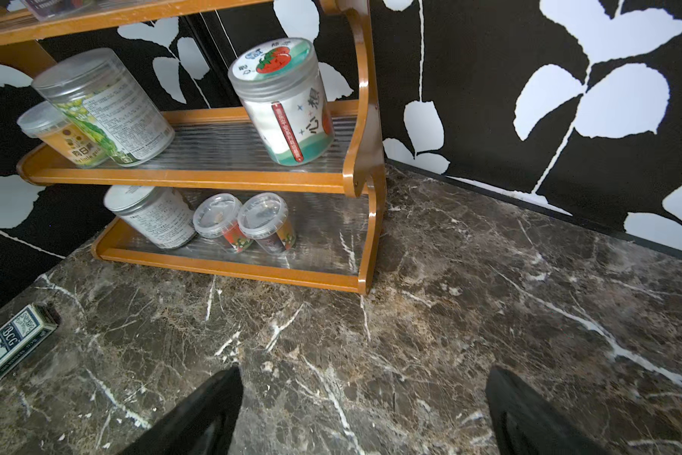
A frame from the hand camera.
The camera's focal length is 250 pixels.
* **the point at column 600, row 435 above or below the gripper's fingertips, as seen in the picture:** below
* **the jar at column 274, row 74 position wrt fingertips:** left by 0.077 m, up by 0.104 m and forward by 0.193 m
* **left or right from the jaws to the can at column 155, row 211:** left
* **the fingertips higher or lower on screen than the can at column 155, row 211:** lower
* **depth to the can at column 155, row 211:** 0.382 m
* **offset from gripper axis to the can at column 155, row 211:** left by 0.311 m and down by 0.054 m
